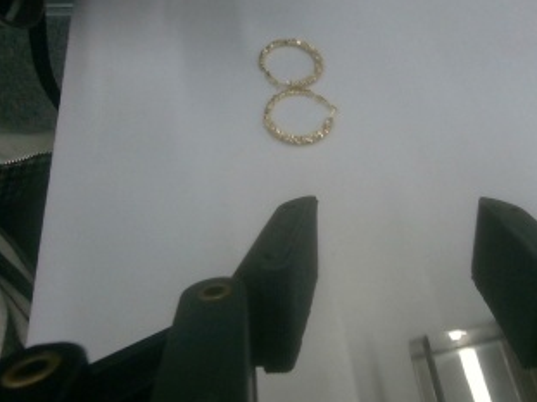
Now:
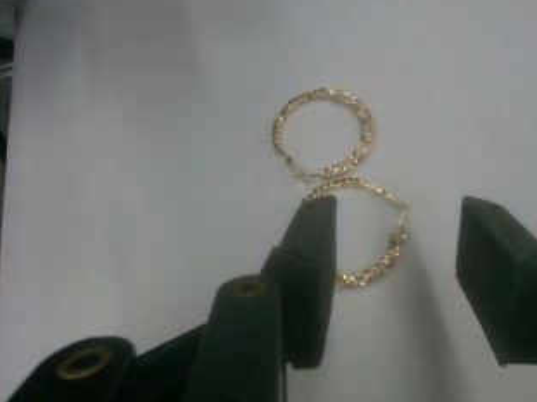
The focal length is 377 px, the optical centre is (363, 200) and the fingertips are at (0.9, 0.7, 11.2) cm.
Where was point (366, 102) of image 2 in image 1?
[321, 52]
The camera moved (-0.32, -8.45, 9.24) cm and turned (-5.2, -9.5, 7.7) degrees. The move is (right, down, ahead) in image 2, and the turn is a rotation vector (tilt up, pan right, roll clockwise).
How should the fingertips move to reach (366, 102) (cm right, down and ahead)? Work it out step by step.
Same point in image 1: (321, 52)
Lens distortion: small
With the camera's turn undone = (321, 52) rotated by (5.2, 9.5, -7.7) degrees = (361, 16)
Shift in y = 16 − 102 = -86 px
Pixels from centre = 16 − 200 = -184 px
Depth = (focal length × move down − pixels from centre × move ahead) ÷ shift = (377 × (-8.45) − (-184) × 9.24) ÷ (-86) = (-3185.65 − (-1700.16)) ÷ (-86) = -1485.49 ÷ (-86) = 17.3 cm
Right of the camera = (x − centre x) × depth ÷ focal length = (366 − 363) × 17.3 ÷ 377 = 0.1 cm
Down from the camera = (y − centre y) × depth ÷ focal length = (102 − 200) × 17.3 ÷ 377 = -4.5 cm
From the fingertips = (right, down, depth) − fingertips = (0.1, -4.5, 17.3) − (0.9, 0.7, 11.2) = (-0.8, -5.2, 6.1) cm
If I closed now, would that point be between the fingertips? no
